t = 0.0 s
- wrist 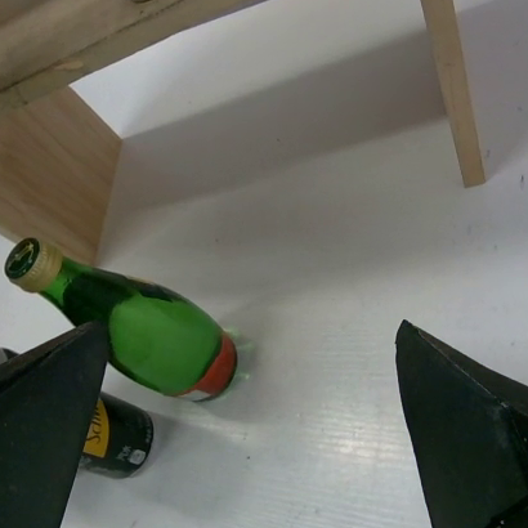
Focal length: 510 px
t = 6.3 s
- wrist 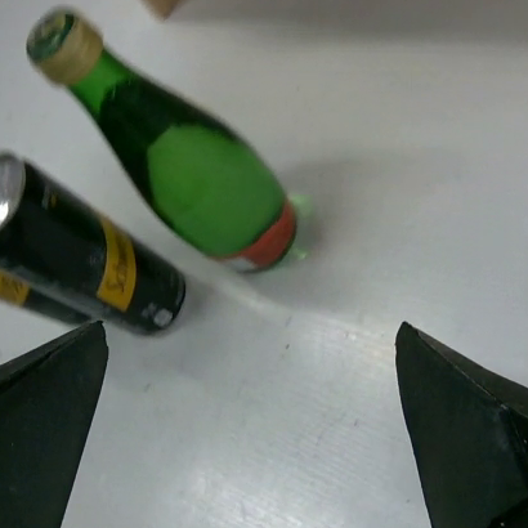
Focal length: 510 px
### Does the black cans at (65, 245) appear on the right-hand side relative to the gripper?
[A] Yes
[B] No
B

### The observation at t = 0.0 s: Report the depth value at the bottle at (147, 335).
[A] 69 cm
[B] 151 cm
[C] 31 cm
C

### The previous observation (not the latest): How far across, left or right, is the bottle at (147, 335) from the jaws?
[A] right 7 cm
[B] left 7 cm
B

